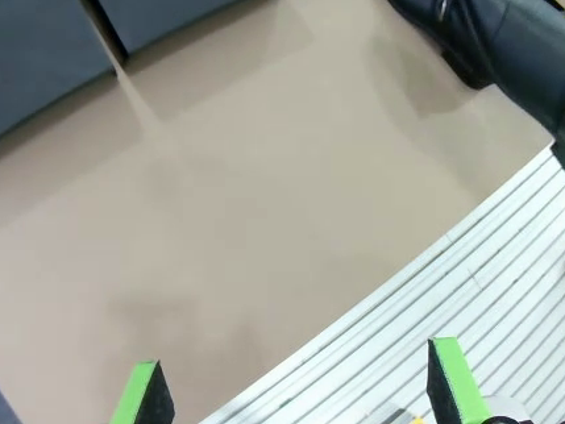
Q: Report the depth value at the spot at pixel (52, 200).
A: About 46.8 centimetres.
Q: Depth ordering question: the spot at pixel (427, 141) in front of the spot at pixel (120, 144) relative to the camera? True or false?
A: False.
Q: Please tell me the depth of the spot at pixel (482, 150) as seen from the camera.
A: About 58.6 centimetres.
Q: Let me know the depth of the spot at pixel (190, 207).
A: About 49.7 centimetres.
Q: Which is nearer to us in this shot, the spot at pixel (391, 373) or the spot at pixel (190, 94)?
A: The spot at pixel (190, 94).
